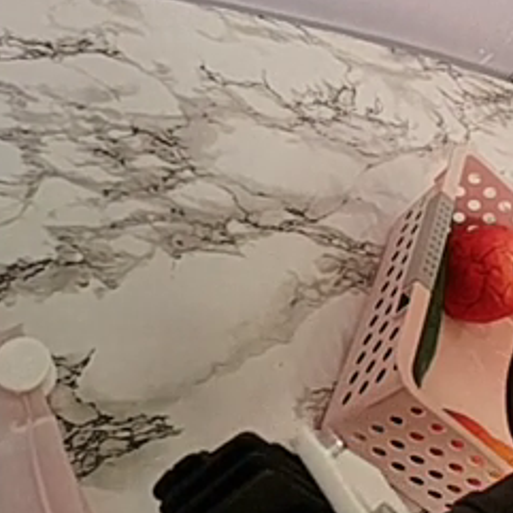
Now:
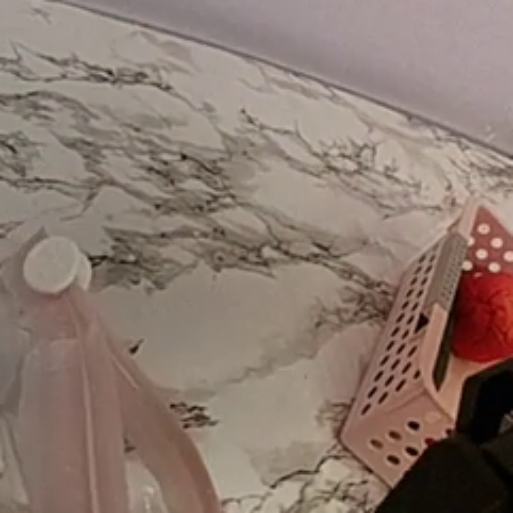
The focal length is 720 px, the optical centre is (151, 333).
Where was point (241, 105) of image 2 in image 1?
[200, 61]
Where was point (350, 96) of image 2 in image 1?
[324, 33]
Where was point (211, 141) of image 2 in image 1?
[167, 107]
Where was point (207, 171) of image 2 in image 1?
[162, 143]
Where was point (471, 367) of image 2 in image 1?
[468, 330]
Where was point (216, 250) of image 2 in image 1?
[174, 233]
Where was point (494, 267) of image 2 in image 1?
[489, 217]
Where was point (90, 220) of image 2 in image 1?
[30, 220]
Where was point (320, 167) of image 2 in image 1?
[292, 119]
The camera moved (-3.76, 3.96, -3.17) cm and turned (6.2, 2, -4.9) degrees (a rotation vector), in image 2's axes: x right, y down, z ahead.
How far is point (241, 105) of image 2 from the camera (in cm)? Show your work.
Same point in image 1: (200, 61)
Lens distortion: too large to triangulate
Depth: about 53.1 cm
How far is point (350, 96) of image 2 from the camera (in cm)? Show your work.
Same point in image 1: (324, 33)
Lens distortion: too large to triangulate
Depth: about 62.5 cm
